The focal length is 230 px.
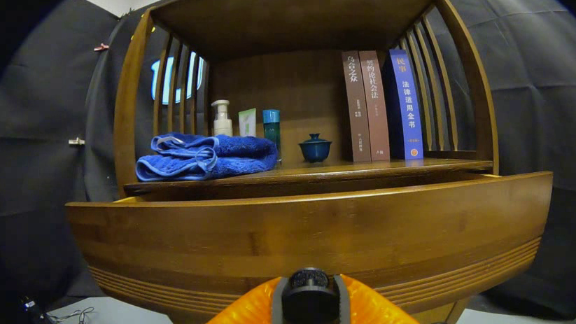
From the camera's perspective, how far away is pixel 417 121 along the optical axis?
0.39 meters

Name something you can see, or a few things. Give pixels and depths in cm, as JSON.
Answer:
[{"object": "drawer", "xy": [308, 236], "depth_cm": 13.9}]

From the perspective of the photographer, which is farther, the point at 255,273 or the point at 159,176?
the point at 159,176

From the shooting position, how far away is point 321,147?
475mm

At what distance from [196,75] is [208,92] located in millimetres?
86

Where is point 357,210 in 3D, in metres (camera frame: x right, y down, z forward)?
(0.043, 0.035, 0.136)

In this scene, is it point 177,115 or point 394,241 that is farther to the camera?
point 177,115

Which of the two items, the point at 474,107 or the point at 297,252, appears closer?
the point at 297,252

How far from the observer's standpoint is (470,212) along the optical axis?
0.423ft

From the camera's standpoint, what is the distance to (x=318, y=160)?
486 mm

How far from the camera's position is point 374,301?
0.285 ft

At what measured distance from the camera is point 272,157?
15.43 inches

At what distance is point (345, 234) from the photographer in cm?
13.7

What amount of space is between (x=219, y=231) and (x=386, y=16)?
1.778ft

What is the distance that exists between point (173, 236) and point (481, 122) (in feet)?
1.28

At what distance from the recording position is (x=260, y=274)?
141mm

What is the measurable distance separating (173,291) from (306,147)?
39.3 centimetres

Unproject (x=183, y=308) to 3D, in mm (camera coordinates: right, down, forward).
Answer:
(-96, 140, 143)
